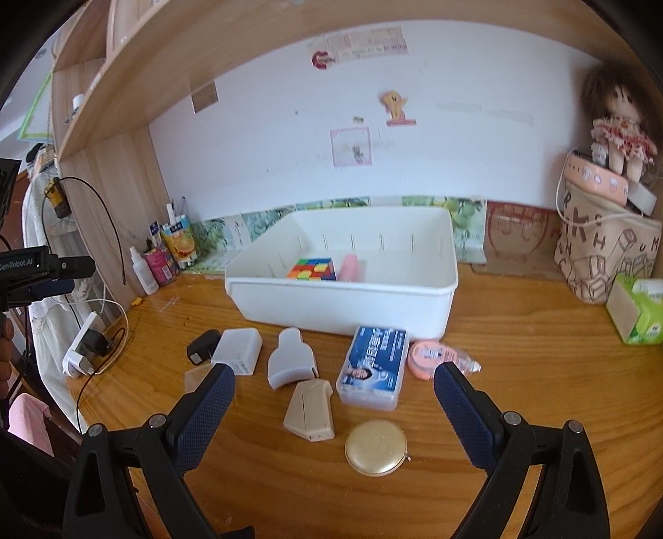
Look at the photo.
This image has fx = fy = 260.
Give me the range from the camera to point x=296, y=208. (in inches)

The scene depth at point x=296, y=208 is 19.9 inches.

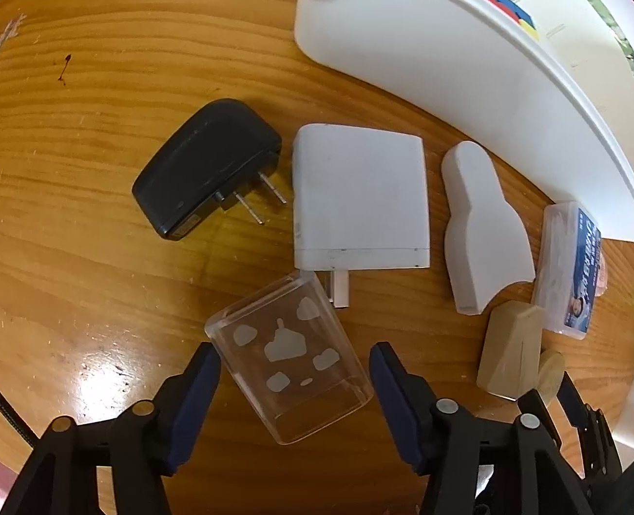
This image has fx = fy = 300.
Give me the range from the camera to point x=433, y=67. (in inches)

The scene depth at point x=433, y=67 is 4.1 inches.

